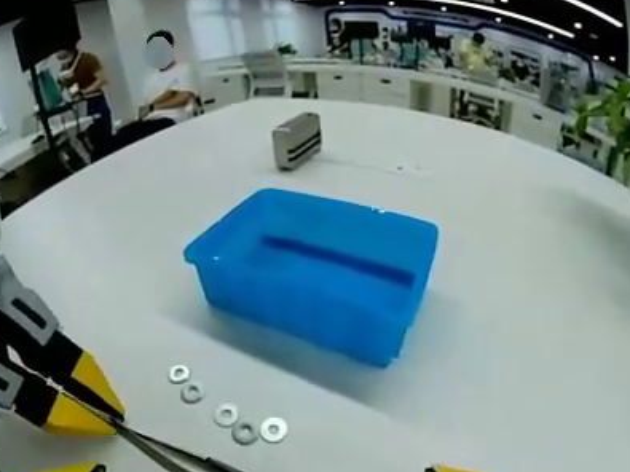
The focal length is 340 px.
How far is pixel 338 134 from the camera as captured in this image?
0.69 meters

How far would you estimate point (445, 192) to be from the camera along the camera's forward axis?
0.46 meters

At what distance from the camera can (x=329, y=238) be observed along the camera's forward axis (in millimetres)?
315

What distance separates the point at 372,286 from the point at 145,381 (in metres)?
0.20

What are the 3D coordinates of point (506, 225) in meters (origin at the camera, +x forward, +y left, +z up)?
(0.387, -0.247, 0.025)

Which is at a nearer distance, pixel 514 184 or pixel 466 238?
pixel 466 238

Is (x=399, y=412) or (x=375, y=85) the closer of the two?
(x=399, y=412)

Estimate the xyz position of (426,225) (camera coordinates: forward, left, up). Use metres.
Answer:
(0.268, -0.092, 0.011)

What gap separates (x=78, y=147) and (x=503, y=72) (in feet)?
16.23

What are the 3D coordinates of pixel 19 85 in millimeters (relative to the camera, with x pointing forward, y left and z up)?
(2564, 3268, 2076)

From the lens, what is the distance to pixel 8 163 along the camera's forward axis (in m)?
1.35

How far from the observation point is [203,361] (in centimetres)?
21.5

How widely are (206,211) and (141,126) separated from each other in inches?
71.79

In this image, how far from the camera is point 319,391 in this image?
19.8 centimetres

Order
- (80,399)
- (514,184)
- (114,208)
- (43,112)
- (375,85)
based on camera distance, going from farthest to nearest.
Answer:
(375,85) > (43,112) > (514,184) > (114,208) > (80,399)

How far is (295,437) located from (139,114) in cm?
224.1

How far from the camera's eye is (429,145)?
64.8 cm

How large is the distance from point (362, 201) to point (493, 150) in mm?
456

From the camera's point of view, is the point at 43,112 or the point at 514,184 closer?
the point at 514,184

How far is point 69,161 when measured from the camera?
5.795ft

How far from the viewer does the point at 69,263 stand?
1.073 feet

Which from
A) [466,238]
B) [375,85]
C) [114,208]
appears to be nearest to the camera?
[466,238]

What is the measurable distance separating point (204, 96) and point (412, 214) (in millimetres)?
3248
